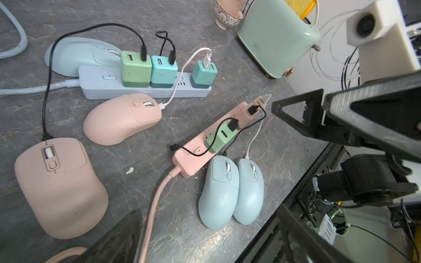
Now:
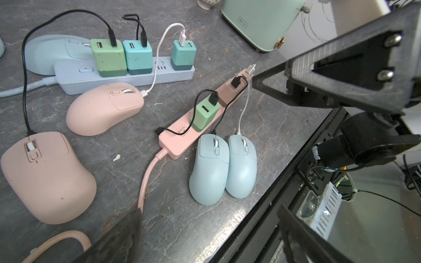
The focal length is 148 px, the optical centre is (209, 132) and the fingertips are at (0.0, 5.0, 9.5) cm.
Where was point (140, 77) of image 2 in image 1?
[160, 90]
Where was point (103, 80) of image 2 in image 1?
[125, 89]
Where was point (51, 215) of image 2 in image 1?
[59, 229]
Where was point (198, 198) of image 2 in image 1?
[207, 222]
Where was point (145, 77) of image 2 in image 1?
[164, 91]
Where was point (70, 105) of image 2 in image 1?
[90, 111]
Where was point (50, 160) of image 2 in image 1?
[68, 171]
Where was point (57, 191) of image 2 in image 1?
[71, 204]
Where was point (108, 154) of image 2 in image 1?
[121, 166]
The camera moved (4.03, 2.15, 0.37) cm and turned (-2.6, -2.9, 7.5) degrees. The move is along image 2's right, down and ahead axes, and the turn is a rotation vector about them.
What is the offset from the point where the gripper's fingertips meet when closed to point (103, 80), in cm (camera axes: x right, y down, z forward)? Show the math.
Match in image 1: (125, 89)
Lens distortion: small
Corrected for the turn = (125, 89) rotated by (2.6, 2.9, -7.5) degrees = (128, 94)
Disparity in x = 128 - 103 = 25 px
Pixels from centre = 128 - 209 = -81 px
Depth = (focal length · move right - pixels from centre · move ahead) / disparity = (148 · 4.03 - (-81) · 0.37) / 25 = (596.44 - (-29.97)) / 25 = 626.41 / 25 = 25.1 cm
Right of the camera ≈ -17.9 cm
Down from the camera ≈ -8.2 cm
From the fingertips = (right, down, depth) - fingertips = (-17.9, -8.2, 25.1) - (0.0, 5.0, 9.5) = (-17.9, -13.2, 15.6) cm
Between the fingers? no
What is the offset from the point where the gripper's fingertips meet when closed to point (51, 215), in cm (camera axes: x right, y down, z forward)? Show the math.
Match in image 1: (59, 229)
Lens distortion: small
Corrected for the turn = (59, 229) rotated by (2.6, 2.9, -7.5) degrees = (90, 232)
Disparity in x = 90 - 51 = 39 px
Pixels from centre = 90 - 209 = -119 px
Depth = (focal length · move right - pixels from centre · move ahead) / disparity = (148 · 4.03 - (-119) · 0.37) / 39 = (596.44 - (-44.03)) / 39 = 640.47 / 39 = 16.4 cm
Right of the camera ≈ -17.5 cm
Down from the camera ≈ 8.7 cm
From the fingertips = (right, down, depth) - fingertips = (-17.5, 8.7, 16.4) - (0.0, 5.0, 9.5) = (-17.5, 3.7, 6.9) cm
Between the fingers? no
